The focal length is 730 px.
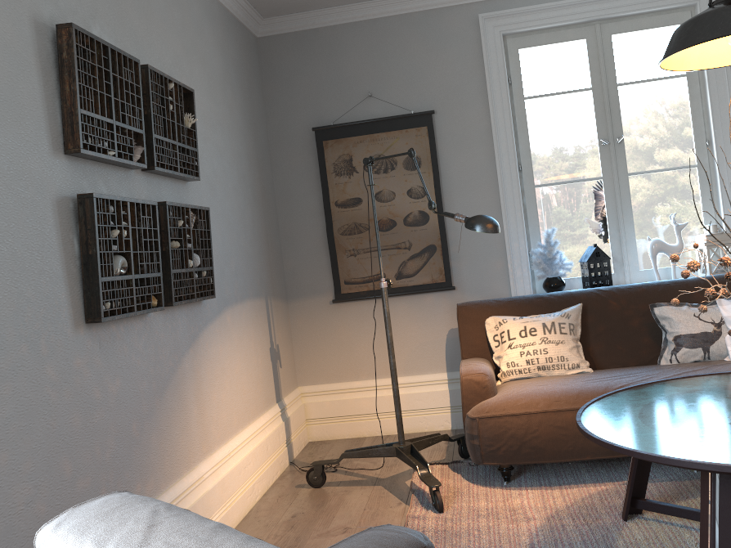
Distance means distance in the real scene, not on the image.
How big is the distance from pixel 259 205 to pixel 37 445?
2.51 m

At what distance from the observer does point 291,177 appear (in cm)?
472

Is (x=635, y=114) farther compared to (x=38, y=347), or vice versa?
(x=635, y=114)

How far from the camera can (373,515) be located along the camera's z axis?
10.6ft

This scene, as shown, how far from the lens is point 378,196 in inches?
181

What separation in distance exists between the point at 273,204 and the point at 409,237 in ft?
2.96

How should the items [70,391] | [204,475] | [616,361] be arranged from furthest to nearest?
[616,361]
[204,475]
[70,391]

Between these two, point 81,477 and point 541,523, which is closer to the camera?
point 81,477

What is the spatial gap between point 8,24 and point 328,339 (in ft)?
9.74

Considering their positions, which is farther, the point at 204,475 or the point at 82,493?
the point at 204,475

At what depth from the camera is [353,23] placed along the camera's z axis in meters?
4.62

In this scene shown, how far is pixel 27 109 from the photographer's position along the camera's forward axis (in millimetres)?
2143

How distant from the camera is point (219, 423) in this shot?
11.0 ft

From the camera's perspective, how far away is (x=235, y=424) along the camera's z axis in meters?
3.56

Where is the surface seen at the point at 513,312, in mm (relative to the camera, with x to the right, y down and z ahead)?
(803, 211, 3933)

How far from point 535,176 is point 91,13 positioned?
284 centimetres

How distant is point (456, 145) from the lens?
4548 millimetres

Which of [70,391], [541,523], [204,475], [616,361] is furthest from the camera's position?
[616,361]

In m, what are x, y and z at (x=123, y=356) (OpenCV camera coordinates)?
(-0.84, 0.29, 2.55)

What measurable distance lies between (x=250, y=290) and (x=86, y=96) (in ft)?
5.95

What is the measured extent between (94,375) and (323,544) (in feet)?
3.98

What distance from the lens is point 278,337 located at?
14.6 feet

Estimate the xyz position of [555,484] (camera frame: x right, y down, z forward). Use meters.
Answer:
(0.86, 0.96, 3.31)
